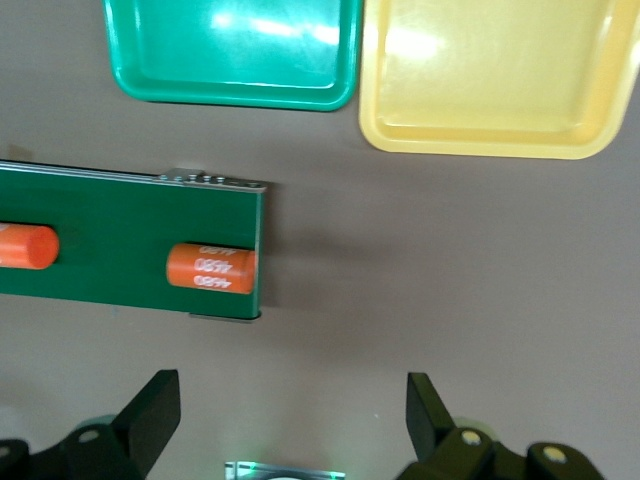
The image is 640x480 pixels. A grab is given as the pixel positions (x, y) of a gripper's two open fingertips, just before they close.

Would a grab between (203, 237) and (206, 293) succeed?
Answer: Yes

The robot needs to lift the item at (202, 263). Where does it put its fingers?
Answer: [[212, 293], [215, 240]]

